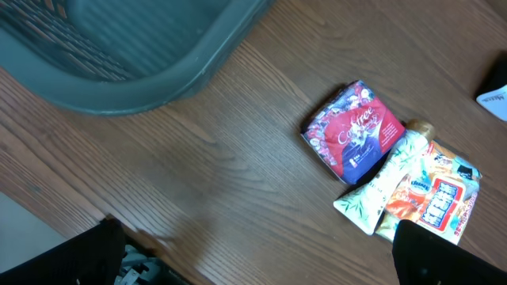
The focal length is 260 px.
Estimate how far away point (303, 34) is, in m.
0.446
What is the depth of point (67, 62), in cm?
16.0
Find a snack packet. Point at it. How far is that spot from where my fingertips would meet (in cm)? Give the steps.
Where the fingertips would meet: at (252, 234), depth ≈ 9.5 cm
Snack packet: at (433, 197), depth ≈ 43.6 cm
Ahead = object depth - fingertip depth = 43.6 - 9.5 = 34.1 cm
Right of the fingertips ≈ 30.6 cm
Down from the fingertips ≈ 5.9 cm
Total distance = √(ahead² + right² + down²) = √(34.1² + 30.6² + 5.9²) = 46.2 cm
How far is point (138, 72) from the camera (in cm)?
38.5
